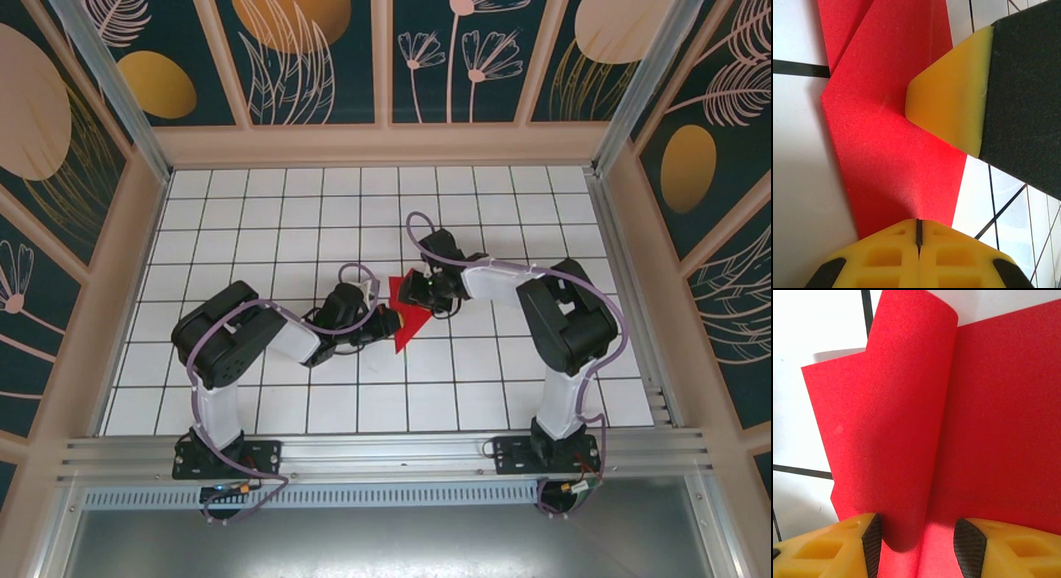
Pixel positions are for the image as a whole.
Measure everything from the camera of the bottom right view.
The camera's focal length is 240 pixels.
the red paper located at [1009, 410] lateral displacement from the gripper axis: 2.3 cm to the right
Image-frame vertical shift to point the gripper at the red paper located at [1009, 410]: up
